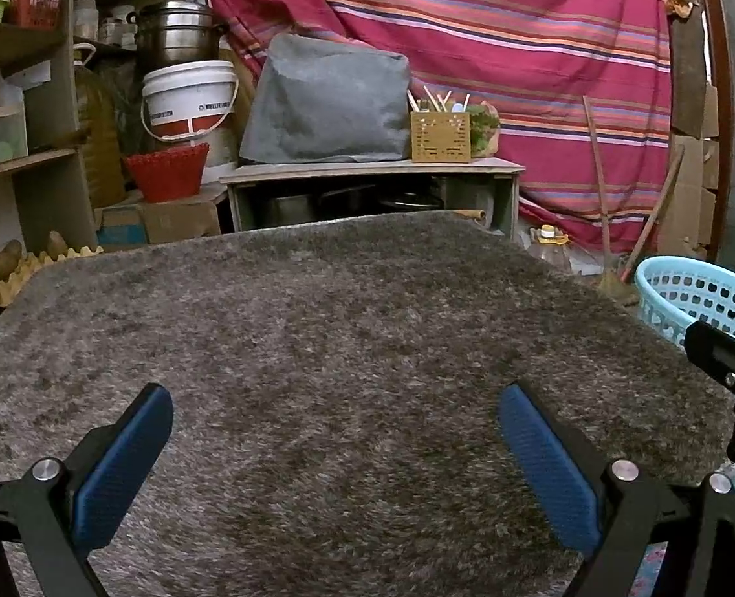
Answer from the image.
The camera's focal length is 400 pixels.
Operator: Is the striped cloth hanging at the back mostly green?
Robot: No, the striped cloth is mostly pink.
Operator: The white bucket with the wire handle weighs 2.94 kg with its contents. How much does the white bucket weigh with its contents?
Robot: The white bucket weighs 2.94 kg with its contents.
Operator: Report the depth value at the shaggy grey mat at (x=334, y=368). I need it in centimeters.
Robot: 30.4
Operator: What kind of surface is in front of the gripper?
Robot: A shaggy, dark grey-brown rug
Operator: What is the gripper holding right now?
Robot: The gripper isn't holding anything.
